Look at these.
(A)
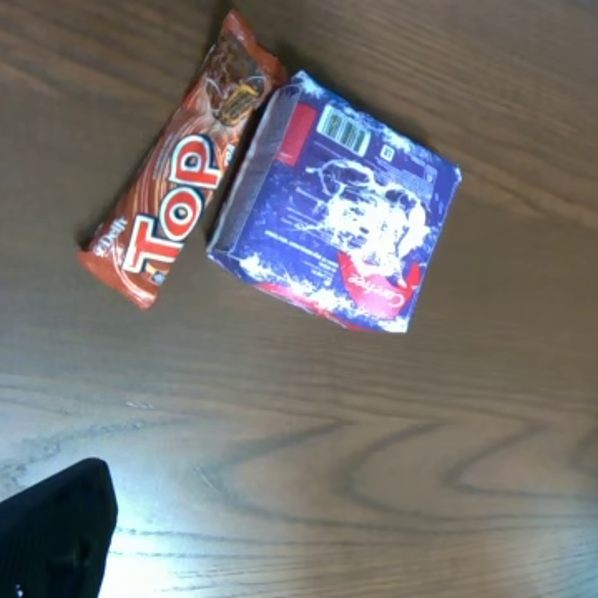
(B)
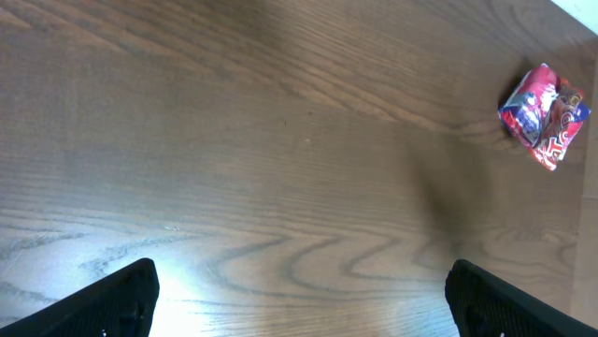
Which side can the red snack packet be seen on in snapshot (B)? Right
